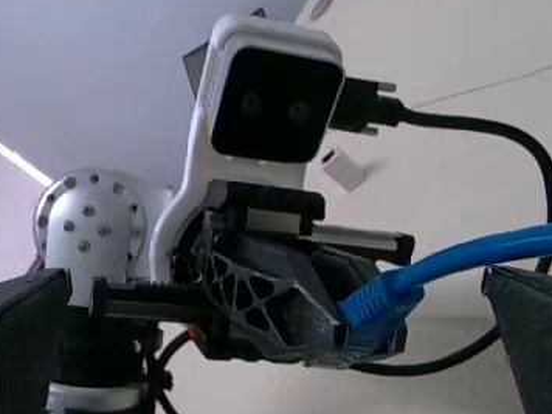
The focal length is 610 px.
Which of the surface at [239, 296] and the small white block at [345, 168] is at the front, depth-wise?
surface at [239, 296]

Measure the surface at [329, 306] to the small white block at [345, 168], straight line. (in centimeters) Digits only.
39.7

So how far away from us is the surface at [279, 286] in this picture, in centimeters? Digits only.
14.5

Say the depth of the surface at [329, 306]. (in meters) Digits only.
0.127

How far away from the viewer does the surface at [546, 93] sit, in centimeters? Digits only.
39.9

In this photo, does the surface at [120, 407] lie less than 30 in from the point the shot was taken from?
yes

